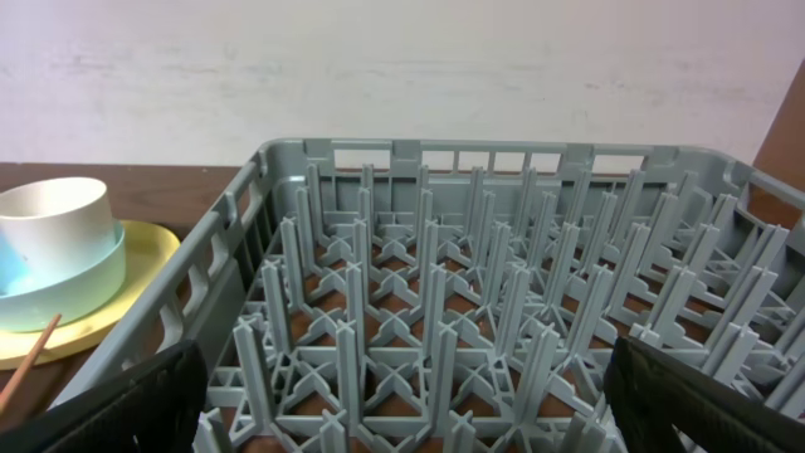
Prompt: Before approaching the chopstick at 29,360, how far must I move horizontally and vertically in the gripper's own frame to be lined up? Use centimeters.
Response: left: 24.0 cm, down: 11.8 cm

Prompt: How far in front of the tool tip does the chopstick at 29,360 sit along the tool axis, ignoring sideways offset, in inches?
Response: approx. 5.1 in

